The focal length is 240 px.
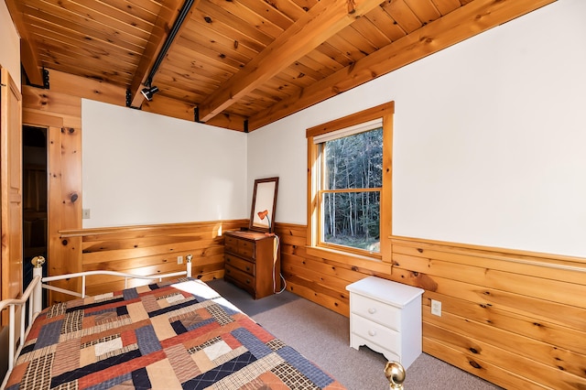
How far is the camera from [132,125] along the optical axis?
10.2 ft

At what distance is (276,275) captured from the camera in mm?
3314

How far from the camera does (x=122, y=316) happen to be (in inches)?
61.3

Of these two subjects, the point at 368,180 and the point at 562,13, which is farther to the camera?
the point at 368,180

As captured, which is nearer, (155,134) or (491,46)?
(491,46)

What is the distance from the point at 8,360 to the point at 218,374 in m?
1.25

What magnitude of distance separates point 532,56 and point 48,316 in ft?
11.4

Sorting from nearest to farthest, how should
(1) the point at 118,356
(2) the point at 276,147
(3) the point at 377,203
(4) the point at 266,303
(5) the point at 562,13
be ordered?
(1) the point at 118,356 → (5) the point at 562,13 → (3) the point at 377,203 → (4) the point at 266,303 → (2) the point at 276,147

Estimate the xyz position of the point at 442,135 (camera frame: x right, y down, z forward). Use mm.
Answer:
(1196, -479, 1957)

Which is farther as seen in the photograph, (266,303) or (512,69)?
(266,303)

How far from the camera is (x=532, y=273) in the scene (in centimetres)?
155

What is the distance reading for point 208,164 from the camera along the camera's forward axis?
374 cm

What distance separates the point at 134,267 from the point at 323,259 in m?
2.37

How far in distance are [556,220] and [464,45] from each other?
1364mm

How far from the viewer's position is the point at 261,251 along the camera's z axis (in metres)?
3.15

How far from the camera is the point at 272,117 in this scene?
3.67 metres

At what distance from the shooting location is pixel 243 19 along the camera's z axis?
1.91m

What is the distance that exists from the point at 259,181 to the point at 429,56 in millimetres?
2644

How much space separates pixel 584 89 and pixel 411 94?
39.7 inches

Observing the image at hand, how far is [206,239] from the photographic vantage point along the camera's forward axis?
12.1 ft

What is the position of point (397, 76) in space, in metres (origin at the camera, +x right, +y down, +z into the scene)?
(0.96, -1.08, 2.23)

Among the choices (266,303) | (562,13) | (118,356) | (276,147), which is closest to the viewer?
(118,356)

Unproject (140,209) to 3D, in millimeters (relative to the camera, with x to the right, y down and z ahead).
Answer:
(-1956, 182, 3143)
